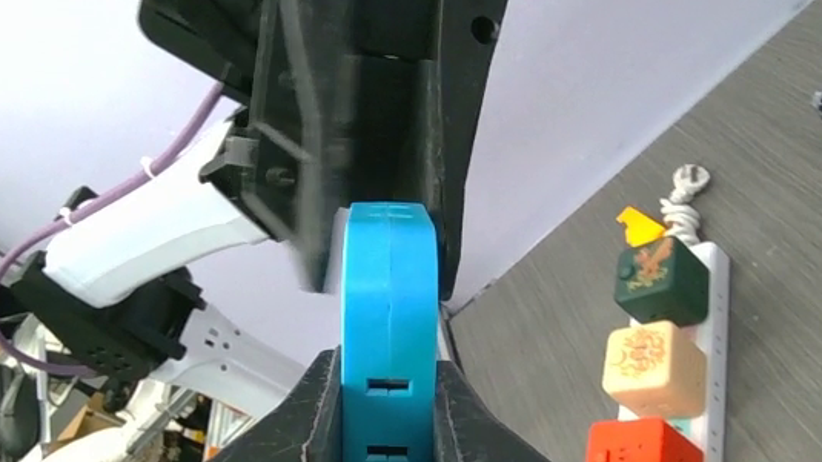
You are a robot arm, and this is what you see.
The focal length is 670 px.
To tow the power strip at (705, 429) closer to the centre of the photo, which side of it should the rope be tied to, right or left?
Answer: left
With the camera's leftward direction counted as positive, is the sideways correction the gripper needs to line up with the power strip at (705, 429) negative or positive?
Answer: negative
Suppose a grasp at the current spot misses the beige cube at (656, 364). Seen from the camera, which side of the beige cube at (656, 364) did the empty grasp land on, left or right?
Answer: left
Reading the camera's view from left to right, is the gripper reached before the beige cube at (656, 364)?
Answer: yes
